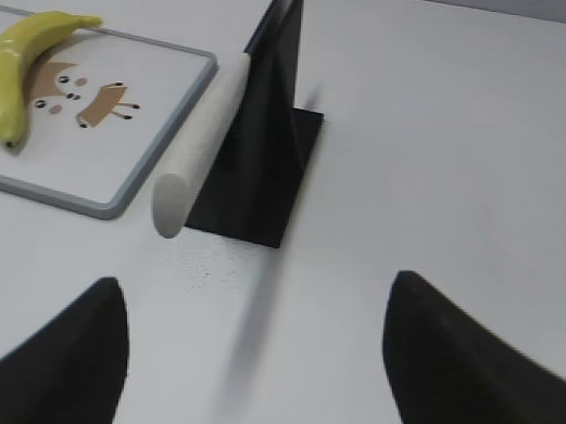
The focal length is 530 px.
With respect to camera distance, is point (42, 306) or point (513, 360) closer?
point (513, 360)

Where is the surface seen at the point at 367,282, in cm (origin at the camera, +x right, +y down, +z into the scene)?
(6.1, 5.1, 39.0)

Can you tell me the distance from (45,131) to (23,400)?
441 mm

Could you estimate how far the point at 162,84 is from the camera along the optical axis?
1.686 feet

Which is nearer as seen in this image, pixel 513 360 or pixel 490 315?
pixel 513 360

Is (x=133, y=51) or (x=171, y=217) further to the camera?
(x=133, y=51)

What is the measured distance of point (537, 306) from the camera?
1.262 feet

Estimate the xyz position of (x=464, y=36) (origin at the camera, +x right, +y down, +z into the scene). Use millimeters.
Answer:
(198, -192, 591)

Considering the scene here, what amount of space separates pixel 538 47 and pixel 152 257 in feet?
1.528

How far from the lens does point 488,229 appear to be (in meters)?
0.425

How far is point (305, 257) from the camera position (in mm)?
401

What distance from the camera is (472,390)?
8.1cm

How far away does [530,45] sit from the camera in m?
0.584

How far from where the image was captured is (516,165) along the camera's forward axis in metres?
0.470

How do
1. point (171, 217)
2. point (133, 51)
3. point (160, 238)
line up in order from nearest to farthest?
point (171, 217) → point (160, 238) → point (133, 51)

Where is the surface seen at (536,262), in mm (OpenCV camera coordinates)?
(188, 38, 407)

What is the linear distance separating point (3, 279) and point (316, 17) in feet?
1.387

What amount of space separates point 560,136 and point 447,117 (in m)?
0.100

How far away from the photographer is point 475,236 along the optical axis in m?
0.420

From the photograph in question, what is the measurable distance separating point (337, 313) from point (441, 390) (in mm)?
283

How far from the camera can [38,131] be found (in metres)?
0.466

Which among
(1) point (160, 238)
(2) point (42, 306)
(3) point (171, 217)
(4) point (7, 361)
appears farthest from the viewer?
(1) point (160, 238)

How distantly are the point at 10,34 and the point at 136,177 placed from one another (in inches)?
8.10
